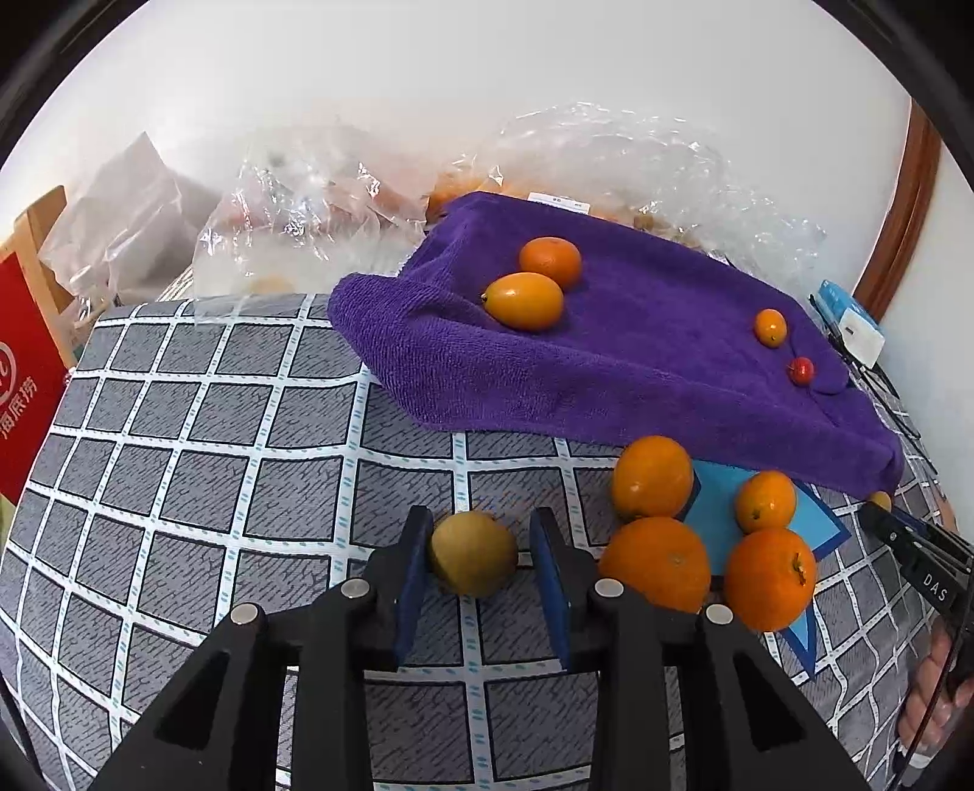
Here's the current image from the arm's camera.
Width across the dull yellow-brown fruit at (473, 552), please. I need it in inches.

Around 1.0 in, I'd say.

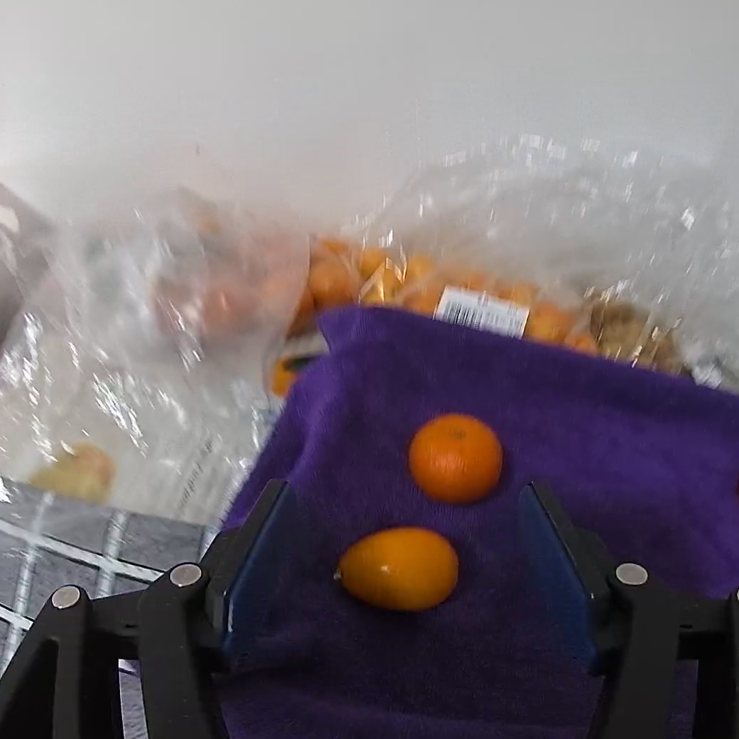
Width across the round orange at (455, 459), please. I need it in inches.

Around 1.7 in, I'd say.

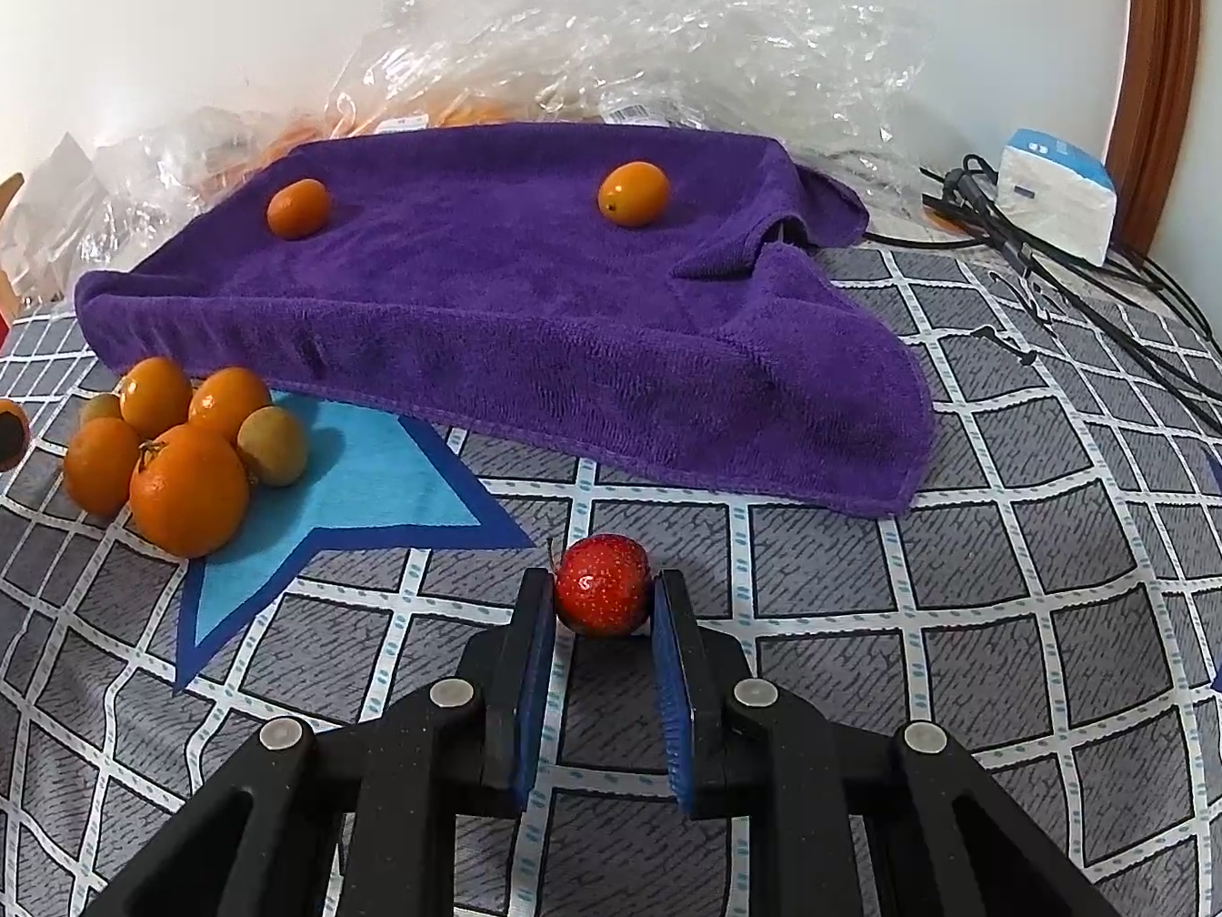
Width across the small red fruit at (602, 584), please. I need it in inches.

Around 0.8 in, I'd say.

